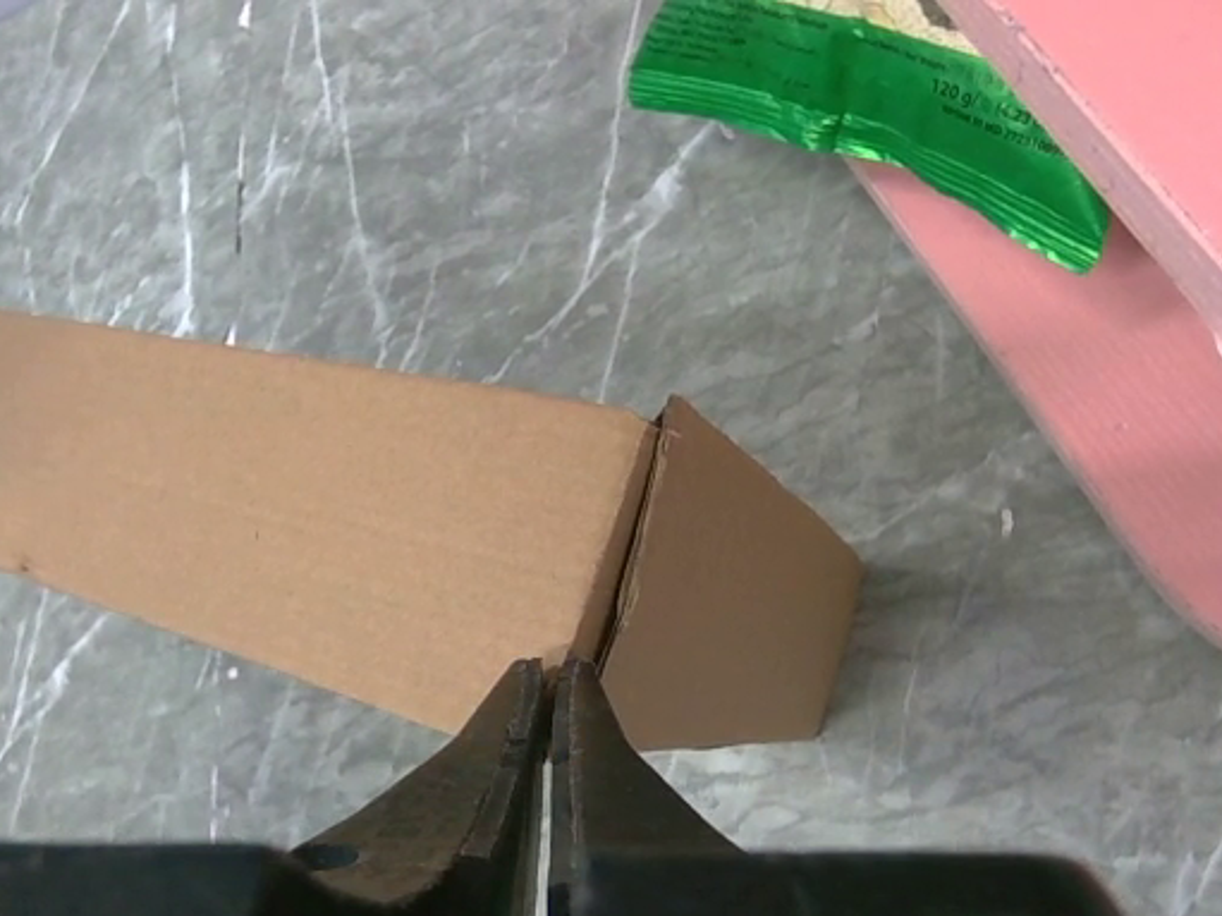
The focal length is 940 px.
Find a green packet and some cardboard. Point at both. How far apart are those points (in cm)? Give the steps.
Green packet: pixel (850, 77), depth ≈ 26.7 cm
Cardboard: pixel (383, 536), depth ≈ 16.9 cm
Offset across the image ≈ 17.5 cm
Depth offset = 26.7 - 16.9 = 9.8 cm
Total distance = √(offset across the image² + depth offset²) = √(17.5² + 9.8²) = 20.1 cm
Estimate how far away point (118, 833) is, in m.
0.446
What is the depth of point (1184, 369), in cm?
25.7
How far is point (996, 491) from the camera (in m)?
0.301
